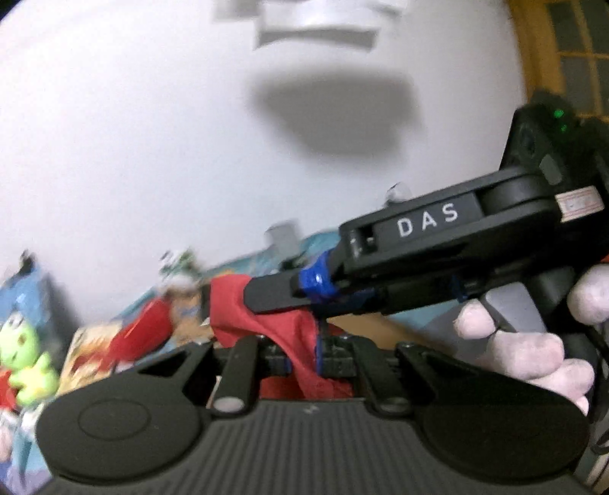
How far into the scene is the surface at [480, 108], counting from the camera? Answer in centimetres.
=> 86.9
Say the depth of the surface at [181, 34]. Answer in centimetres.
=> 44.6
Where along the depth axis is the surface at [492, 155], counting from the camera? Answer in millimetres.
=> 974
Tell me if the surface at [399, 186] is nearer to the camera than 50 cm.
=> No.
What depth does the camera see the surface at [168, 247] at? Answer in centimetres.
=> 60.6
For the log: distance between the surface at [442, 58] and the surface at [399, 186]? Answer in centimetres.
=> 50.7
